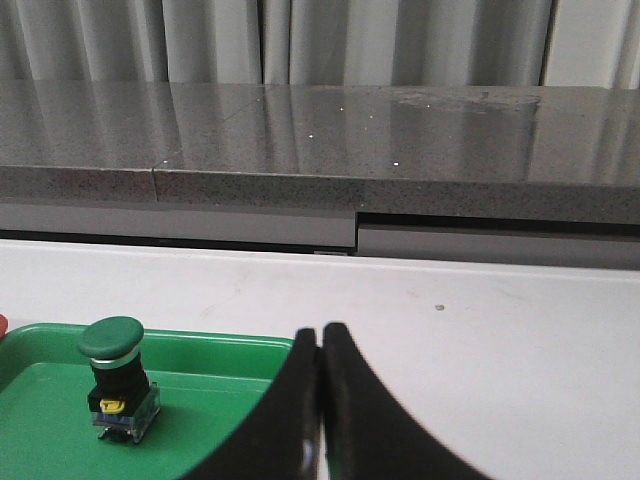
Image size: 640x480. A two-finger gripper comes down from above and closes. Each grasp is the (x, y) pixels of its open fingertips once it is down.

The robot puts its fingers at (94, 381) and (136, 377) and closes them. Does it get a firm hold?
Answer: No

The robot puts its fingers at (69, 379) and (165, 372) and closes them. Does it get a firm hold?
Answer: Yes

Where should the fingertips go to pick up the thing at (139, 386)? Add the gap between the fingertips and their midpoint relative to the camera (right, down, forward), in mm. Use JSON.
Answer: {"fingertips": [[67, 390], [168, 359]], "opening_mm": 60, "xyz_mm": [-125, 93, 315]}

